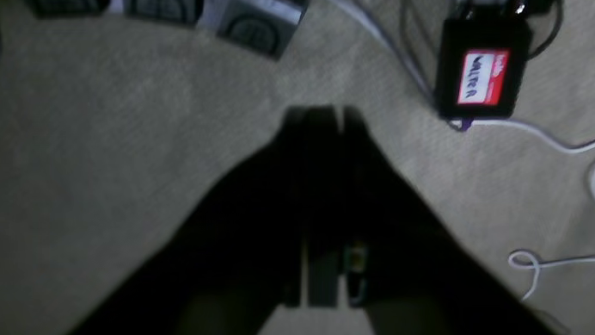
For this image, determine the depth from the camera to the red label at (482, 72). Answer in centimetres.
about 51.5 centimetres

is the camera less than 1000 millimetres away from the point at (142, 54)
yes

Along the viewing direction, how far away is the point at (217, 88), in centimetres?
about 64.2 centimetres

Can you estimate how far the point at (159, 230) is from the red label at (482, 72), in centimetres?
about 61.2 centimetres

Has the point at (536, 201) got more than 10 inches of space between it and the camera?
yes

